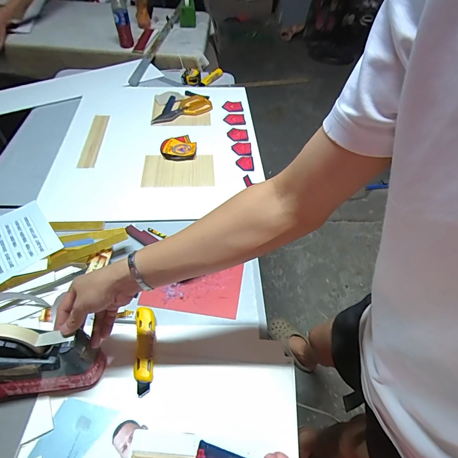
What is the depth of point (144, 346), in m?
0.53
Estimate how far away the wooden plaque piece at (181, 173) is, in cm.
86.6
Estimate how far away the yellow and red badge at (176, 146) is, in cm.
91.7
